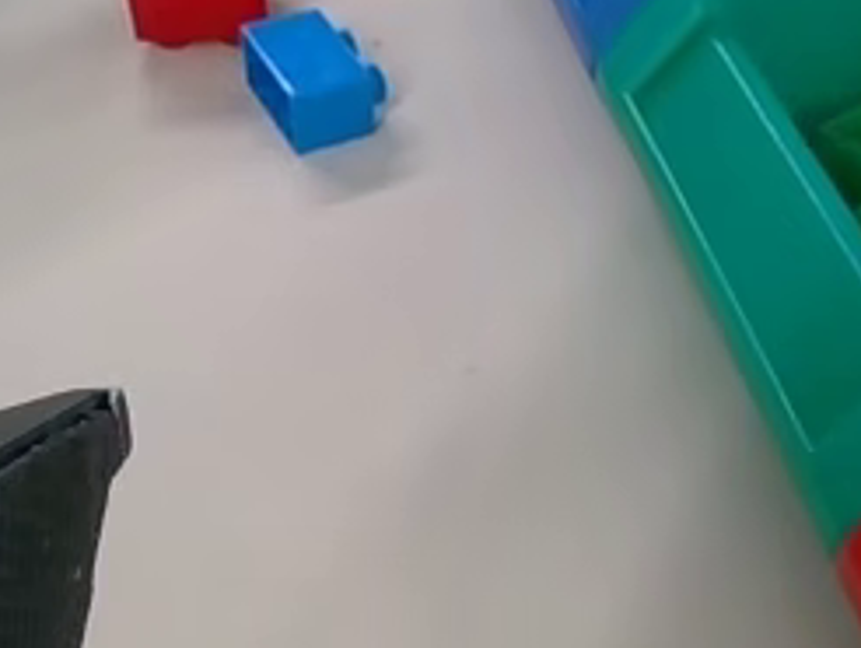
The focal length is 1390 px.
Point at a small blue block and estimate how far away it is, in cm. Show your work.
Pixel: (313, 78)
Opposite edges: (268, 18), (357, 136)
Size in the image = sqrt((357 - 268)^2 + (136 - 18)^2) = 148 px
Real size ≈ 3.4 cm
Depth = focal length * real size / size in the image = 1390 * 3.4 / 148 = 31.9 cm
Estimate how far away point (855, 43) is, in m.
0.27
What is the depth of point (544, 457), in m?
0.24
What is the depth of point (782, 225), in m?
0.22
